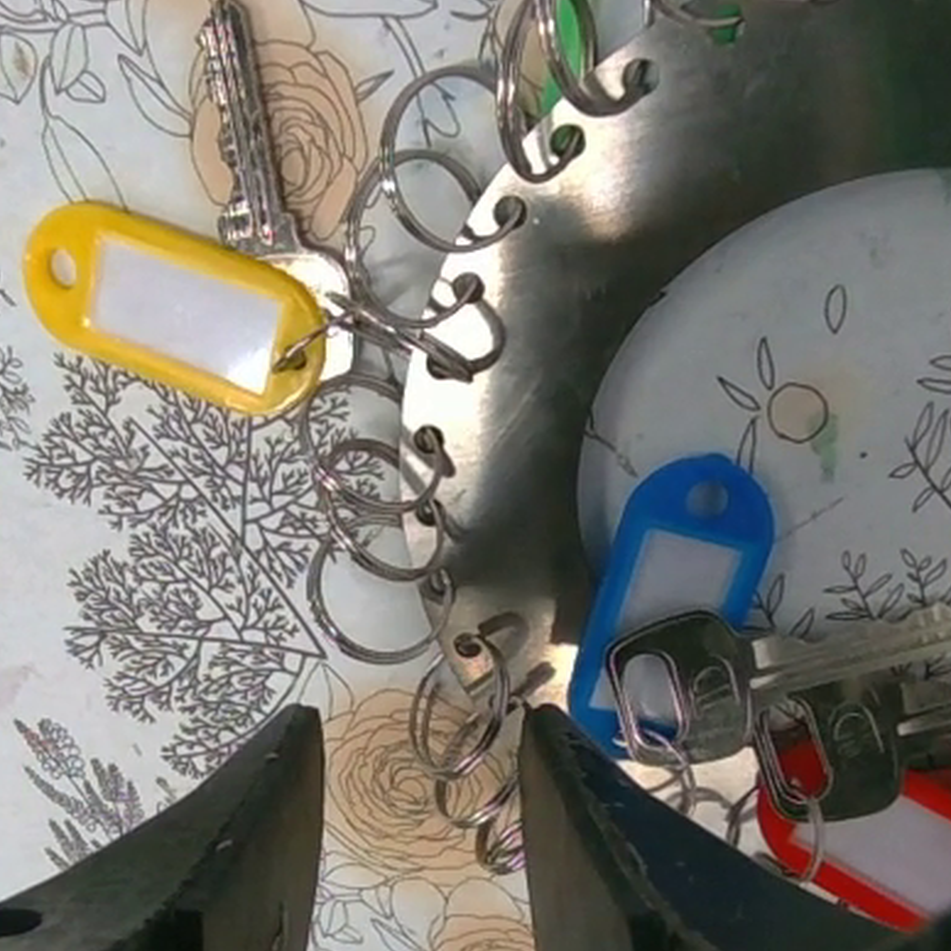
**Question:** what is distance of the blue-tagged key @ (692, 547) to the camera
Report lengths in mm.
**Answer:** 156 millimetres

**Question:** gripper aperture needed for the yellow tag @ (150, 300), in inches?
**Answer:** 0.9 inches

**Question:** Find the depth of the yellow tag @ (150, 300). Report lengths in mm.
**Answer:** 157 millimetres

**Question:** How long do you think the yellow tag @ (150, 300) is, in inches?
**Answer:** 1.9 inches

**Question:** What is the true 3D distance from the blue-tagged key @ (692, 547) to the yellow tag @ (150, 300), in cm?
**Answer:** 8.8 centimetres

